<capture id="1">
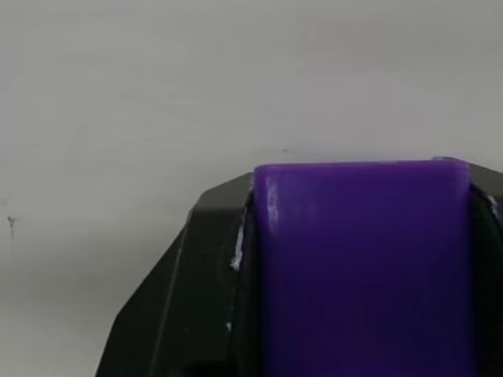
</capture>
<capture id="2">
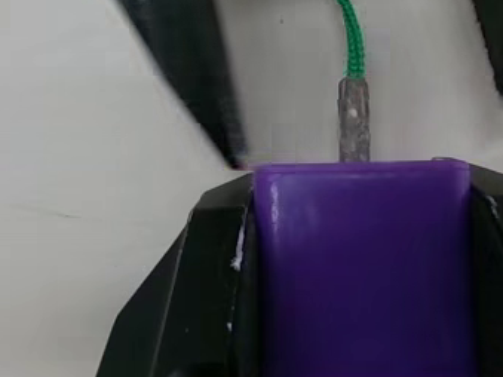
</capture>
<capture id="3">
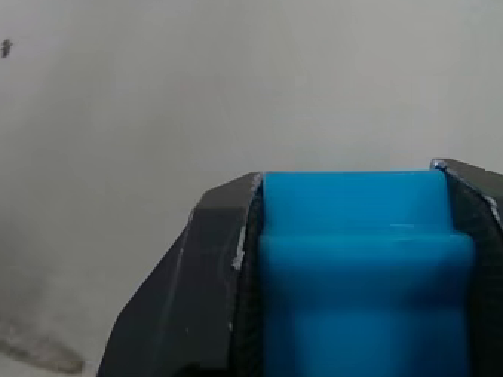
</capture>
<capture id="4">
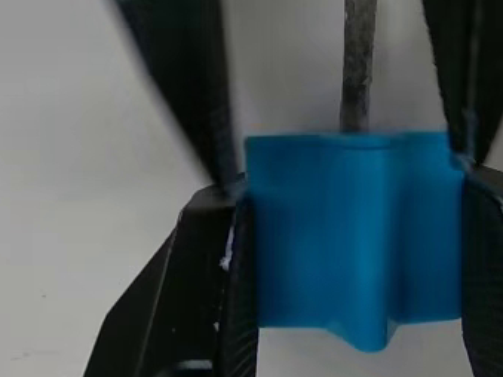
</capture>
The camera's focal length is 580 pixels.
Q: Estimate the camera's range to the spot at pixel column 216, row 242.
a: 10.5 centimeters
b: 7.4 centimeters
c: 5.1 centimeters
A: b
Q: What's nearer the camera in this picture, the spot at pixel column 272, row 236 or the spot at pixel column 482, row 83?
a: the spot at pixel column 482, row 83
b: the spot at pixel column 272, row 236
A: a
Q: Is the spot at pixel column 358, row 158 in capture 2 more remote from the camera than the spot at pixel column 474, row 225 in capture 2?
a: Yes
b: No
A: a
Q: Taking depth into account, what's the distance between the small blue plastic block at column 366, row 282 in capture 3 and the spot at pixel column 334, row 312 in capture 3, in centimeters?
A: 0.6 centimeters.
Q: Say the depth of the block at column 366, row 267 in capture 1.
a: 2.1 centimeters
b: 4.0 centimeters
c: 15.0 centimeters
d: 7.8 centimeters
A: d
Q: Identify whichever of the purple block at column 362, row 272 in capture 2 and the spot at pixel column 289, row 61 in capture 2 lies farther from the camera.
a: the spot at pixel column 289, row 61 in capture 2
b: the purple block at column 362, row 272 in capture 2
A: a
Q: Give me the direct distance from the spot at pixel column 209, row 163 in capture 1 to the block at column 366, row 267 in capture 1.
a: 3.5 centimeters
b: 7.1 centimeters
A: a
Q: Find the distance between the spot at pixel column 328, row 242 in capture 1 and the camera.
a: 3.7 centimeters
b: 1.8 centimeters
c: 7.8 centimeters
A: c
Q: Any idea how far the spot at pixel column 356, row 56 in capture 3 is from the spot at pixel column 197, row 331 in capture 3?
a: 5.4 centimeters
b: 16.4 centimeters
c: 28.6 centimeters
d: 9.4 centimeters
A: d
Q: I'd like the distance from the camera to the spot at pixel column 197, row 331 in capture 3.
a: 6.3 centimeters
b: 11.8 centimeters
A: a
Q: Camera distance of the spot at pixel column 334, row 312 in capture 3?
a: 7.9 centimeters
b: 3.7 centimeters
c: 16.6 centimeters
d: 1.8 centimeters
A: a
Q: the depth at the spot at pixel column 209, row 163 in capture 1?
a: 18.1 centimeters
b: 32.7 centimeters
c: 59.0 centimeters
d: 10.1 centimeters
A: d
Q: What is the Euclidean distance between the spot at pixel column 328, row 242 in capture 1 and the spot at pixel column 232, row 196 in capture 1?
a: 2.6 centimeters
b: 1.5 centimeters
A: b
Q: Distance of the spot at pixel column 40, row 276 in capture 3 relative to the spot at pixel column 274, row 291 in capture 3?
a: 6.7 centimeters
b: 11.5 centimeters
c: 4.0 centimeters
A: a
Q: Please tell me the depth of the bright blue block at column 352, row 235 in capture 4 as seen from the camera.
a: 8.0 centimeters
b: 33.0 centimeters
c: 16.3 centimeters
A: a
